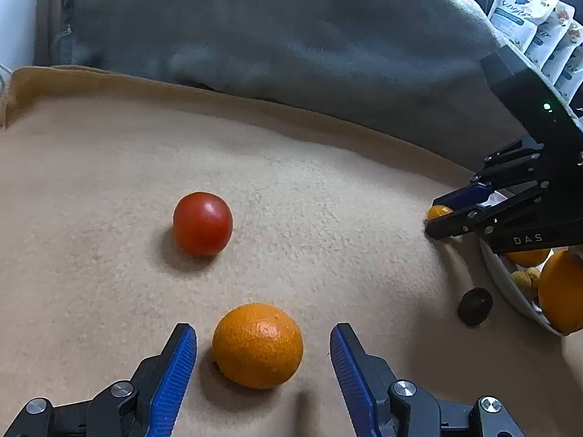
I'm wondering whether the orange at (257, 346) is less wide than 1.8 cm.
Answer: Nope
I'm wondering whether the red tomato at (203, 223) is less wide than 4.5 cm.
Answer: Yep
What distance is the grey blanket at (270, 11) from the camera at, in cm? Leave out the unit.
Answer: 18.4
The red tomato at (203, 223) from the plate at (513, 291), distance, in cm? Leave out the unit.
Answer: 22.8
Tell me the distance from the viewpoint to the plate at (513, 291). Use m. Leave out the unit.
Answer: 0.175
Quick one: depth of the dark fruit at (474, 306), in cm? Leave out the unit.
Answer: 16.5
